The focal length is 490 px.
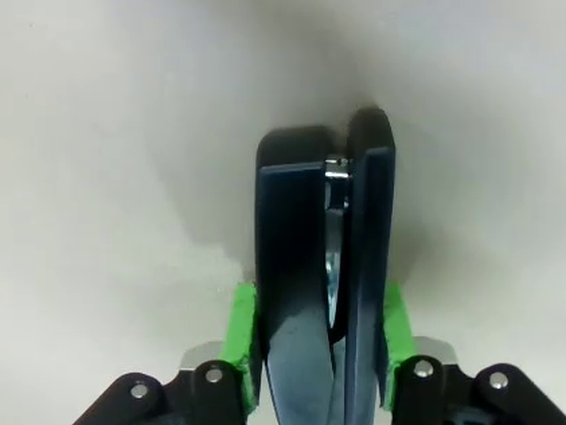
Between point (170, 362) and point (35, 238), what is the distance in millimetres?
70

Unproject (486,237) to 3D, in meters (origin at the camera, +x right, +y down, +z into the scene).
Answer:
(0.068, 0.009, 0.152)

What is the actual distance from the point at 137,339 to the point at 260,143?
92 mm

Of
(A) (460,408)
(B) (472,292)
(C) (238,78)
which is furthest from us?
(B) (472,292)

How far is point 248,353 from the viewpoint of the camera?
12.6 centimetres

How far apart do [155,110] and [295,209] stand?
0.163ft

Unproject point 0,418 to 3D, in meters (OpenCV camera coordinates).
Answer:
(-0.147, 0.109, 0.207)

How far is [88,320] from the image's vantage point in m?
0.17

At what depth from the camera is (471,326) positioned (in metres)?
0.17

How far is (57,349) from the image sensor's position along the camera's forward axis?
0.18 metres

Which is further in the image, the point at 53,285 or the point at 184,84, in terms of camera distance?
the point at 53,285

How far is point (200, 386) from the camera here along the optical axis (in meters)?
0.11

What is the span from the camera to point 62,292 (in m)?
0.16

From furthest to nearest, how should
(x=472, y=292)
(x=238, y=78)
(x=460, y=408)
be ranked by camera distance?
(x=472, y=292)
(x=238, y=78)
(x=460, y=408)

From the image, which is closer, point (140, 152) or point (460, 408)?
point (460, 408)

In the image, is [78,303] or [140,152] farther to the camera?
[78,303]

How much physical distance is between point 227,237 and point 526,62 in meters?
0.11

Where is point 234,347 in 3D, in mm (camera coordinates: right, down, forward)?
(-13, 36, 126)

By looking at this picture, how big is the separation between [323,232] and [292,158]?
0.02 meters

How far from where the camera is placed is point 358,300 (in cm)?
13.4

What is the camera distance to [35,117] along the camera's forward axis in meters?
0.13

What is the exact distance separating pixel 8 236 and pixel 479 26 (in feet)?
0.55

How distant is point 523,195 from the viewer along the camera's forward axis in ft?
0.47
